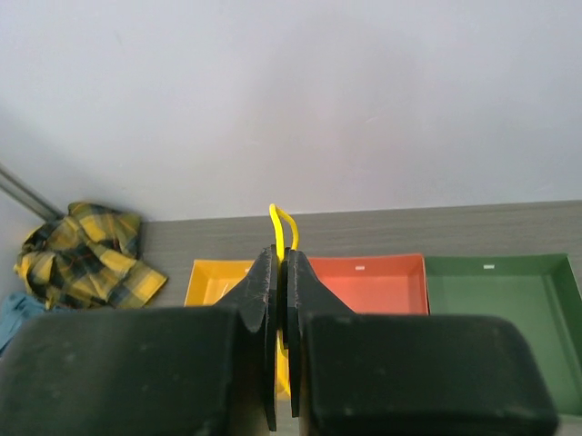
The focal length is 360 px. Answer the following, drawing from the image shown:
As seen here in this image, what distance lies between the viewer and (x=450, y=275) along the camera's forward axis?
549 millimetres

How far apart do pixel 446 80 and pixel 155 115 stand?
39.7cm

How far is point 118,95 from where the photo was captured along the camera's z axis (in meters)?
0.495

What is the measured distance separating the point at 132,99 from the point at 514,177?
0.583 metres

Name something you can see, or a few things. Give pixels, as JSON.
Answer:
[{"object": "yellow cable", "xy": [273, 218]}]

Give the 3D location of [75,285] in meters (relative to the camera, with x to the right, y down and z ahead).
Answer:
(-0.377, 0.118, 0.612)

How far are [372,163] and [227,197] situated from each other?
27.5 cm

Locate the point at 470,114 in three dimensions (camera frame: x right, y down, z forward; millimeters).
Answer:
(233, -134, 462)

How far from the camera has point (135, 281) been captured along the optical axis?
2.094ft

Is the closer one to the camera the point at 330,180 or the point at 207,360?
the point at 207,360

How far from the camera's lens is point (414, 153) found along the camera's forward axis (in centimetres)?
53.0

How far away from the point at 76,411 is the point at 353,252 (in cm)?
60.1

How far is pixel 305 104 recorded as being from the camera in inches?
18.75

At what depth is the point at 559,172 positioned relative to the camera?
1.744ft

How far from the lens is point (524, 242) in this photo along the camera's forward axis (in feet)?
1.826

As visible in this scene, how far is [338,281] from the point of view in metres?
0.588

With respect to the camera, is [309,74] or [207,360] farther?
[309,74]

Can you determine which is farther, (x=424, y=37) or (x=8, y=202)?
(x=8, y=202)
